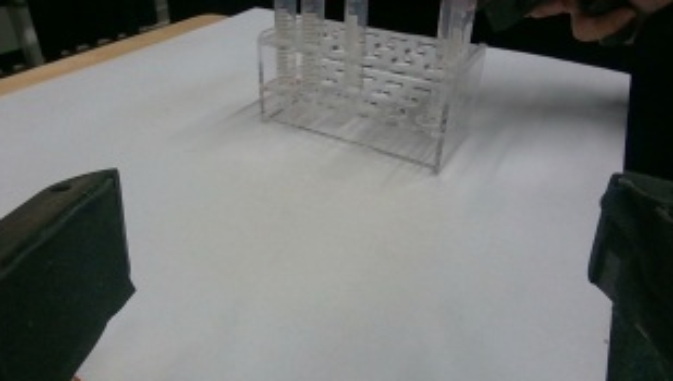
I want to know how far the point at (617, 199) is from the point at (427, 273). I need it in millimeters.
178 mm
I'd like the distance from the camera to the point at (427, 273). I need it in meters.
0.255 m
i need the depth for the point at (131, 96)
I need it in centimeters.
42.6 cm
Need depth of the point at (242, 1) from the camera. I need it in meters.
1.412 m
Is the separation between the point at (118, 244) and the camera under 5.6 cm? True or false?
false
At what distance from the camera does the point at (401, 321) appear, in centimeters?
22.8 cm
